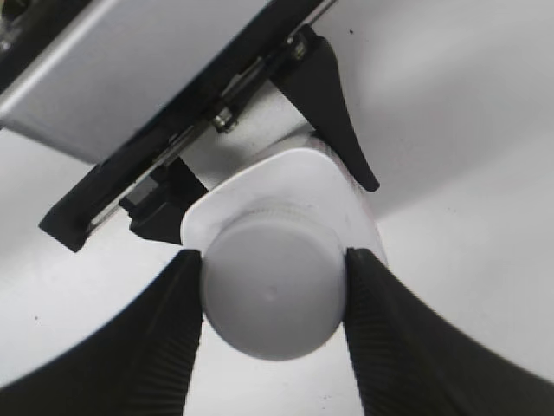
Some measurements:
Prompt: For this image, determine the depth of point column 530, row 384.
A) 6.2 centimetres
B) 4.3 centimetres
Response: A

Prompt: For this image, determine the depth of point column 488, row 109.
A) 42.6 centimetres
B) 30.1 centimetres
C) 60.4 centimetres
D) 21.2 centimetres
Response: D

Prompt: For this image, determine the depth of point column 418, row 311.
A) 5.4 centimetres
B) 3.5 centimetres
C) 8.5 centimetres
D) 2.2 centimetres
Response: C

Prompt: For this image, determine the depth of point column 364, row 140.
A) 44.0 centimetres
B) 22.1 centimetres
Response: B

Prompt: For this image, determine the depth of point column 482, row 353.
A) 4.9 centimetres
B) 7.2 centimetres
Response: B

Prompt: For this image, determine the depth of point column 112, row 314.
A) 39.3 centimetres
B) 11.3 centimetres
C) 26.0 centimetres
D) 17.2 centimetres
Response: C

